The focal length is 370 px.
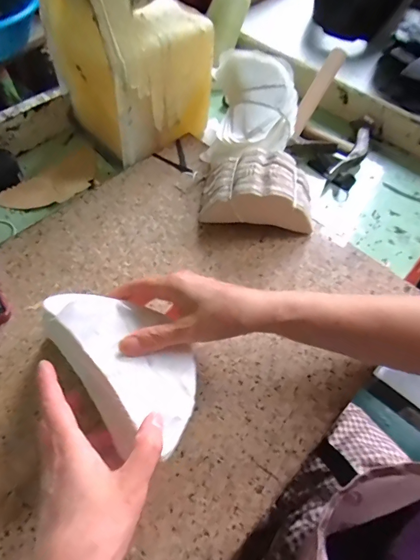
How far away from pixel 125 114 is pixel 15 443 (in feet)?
1.212

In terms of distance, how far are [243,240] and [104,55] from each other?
25.1 centimetres

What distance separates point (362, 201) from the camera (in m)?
0.523

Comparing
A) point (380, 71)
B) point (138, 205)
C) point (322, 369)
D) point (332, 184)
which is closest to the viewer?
point (322, 369)

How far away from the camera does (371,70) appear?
62.9 centimetres

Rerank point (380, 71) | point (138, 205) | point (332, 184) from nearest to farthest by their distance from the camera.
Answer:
1. point (138, 205)
2. point (332, 184)
3. point (380, 71)

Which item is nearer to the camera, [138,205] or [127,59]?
[127,59]

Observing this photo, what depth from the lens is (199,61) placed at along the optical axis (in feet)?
1.604

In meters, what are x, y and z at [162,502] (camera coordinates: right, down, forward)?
(-0.038, 0.180, 0.298)

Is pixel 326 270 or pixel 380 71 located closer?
pixel 326 270

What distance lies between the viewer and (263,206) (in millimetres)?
416

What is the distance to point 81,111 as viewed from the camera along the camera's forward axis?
526 mm

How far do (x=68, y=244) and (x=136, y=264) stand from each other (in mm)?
87

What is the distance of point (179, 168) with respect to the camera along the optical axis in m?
0.507

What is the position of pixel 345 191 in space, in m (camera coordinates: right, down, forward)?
(0.194, -0.127, 0.529)

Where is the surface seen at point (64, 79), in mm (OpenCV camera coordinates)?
(-202, -278, 511)

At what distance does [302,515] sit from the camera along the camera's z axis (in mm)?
390

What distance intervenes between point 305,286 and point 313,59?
0.583m

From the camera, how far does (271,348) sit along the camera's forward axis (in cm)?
37.0

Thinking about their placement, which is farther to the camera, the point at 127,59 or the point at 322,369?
the point at 127,59

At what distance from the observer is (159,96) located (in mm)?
473

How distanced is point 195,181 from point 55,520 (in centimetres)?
39.1

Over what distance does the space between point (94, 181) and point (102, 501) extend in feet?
1.330
